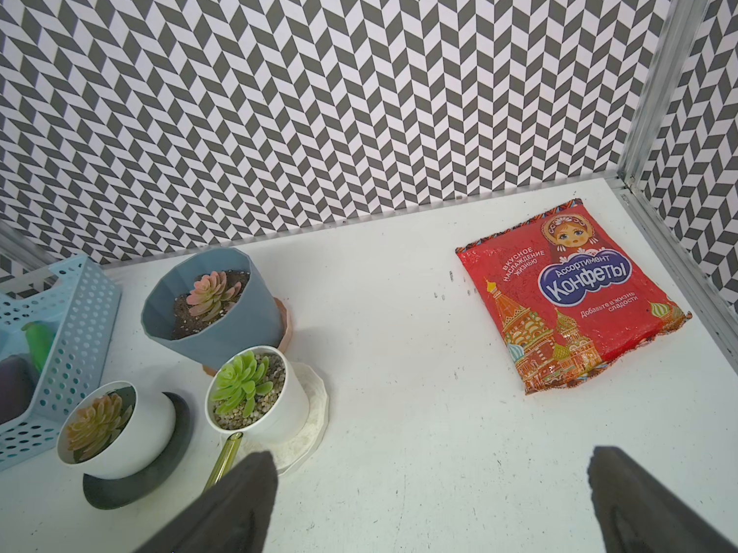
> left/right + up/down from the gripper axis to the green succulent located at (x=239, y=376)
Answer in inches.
Left 7.5 inches, then down 6.4 inches
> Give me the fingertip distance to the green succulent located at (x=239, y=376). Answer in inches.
12.8 inches
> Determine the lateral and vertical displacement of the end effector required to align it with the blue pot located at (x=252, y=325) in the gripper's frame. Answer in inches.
Left 8.4 inches, then down 6.3 inches
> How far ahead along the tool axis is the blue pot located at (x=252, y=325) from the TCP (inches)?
11.4 inches
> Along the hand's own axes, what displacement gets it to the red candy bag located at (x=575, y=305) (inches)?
Right 7.9 inches, then down 5.2 inches, then forward 11.6 inches
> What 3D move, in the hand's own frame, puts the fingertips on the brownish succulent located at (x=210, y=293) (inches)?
Left 10.4 inches, then down 4.8 inches, then forward 11.8 inches
